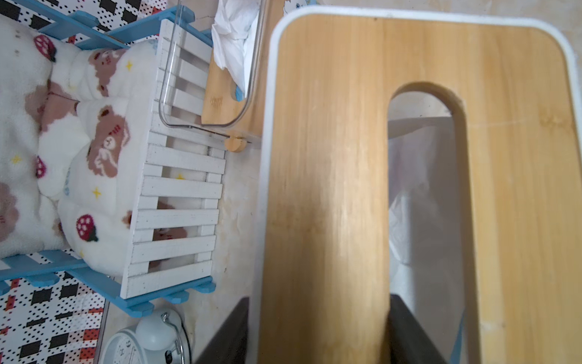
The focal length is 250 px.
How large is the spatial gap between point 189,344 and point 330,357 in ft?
1.161

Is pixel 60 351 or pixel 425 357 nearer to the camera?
pixel 425 357

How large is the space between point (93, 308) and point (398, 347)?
62.0cm

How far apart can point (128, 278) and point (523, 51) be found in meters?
0.334

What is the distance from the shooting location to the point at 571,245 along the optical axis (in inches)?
2.90

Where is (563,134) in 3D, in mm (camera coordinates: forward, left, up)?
(78, -96, 16)

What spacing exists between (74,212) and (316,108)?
0.398 m

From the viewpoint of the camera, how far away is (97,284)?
1.015ft

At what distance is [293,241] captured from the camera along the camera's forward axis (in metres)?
0.080

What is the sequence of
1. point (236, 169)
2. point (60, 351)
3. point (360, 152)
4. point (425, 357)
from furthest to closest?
1. point (60, 351)
2. point (236, 169)
3. point (360, 152)
4. point (425, 357)

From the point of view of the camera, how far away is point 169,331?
0.332 m

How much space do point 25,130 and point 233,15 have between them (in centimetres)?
33.0

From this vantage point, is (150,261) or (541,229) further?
(150,261)

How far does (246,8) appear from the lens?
0.249 meters

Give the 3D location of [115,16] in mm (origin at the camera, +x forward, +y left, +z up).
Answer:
(476, 315, 283)

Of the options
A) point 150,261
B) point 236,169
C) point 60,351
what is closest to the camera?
point 150,261

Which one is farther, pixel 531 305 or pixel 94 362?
pixel 94 362

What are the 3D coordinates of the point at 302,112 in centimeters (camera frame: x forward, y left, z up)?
(8.8, -0.5, 2.3)

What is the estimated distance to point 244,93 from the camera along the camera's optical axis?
25.7 centimetres

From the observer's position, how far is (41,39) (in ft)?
1.183

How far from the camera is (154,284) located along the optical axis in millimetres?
288

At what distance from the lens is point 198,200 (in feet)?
1.076
